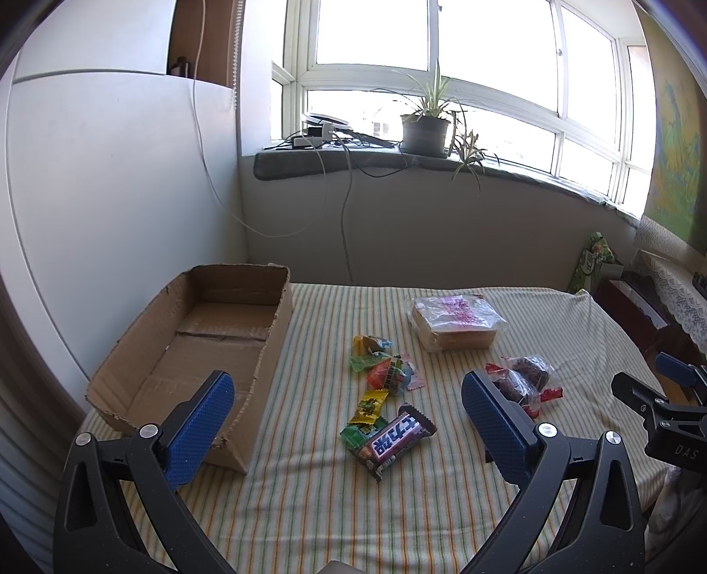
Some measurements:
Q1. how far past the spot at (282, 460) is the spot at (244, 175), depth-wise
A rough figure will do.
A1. Roughly 0.47 metres farther from the camera.

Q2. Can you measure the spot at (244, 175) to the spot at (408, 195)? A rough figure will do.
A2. I'd say 0.45 metres.

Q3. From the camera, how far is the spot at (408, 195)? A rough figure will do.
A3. Roughly 0.68 metres.

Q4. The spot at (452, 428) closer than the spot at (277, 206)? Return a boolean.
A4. true

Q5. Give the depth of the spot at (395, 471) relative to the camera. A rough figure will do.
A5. 0.19 metres or so.

